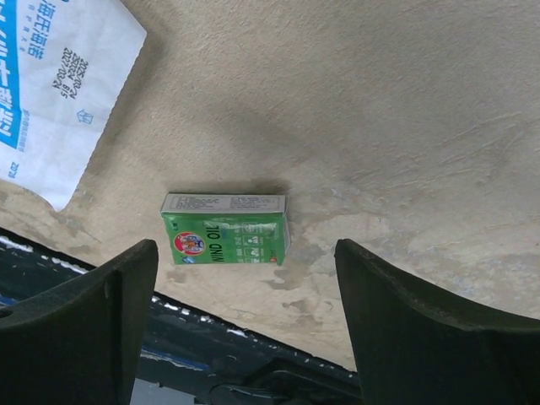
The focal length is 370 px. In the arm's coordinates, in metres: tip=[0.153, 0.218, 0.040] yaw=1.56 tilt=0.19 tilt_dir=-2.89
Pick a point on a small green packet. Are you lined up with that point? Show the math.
Small green packet: pixel (224, 228)
Spot straight below the gripper: (248, 217)
Error right in the image ≈ -0.011 m
Error up in the image ≈ -0.004 m
Image right, in the arm's axes = (cos(yaw), sin(yaw)) = (cos(1.56), sin(1.56)) = (0.011, 1.000)
Image up, in the arm's axes = (-sin(yaw), cos(yaw)) = (-1.000, 0.011)
Move = error right × image right + error up × image up = -0.011 × (0.011, 1.000) + (-0.004) × (-1.000, 0.011) = (0.004, -0.011) m
New position = tip + move = (0.153, 0.218) + (0.004, -0.011) = (0.157, 0.207) m
Distance to move = √(0.004² + (-0.011)²) = 0.012 m
Lined up (within 0.02 m)? 0.012 < 0.02, so yes
